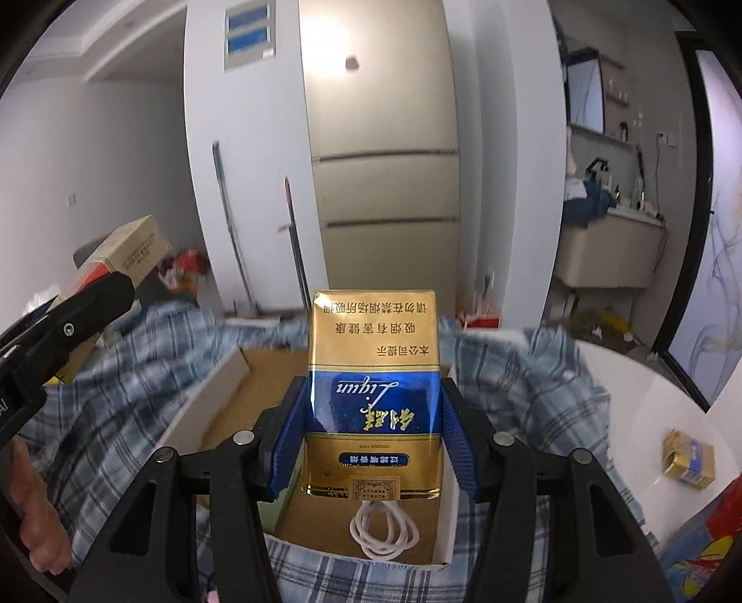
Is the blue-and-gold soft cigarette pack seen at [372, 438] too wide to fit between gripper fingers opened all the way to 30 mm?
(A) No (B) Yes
B
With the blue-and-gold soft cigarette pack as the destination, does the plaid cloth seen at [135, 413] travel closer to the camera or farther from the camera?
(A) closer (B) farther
A
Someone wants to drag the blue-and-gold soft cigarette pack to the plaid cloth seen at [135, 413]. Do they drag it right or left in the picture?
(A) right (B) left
B
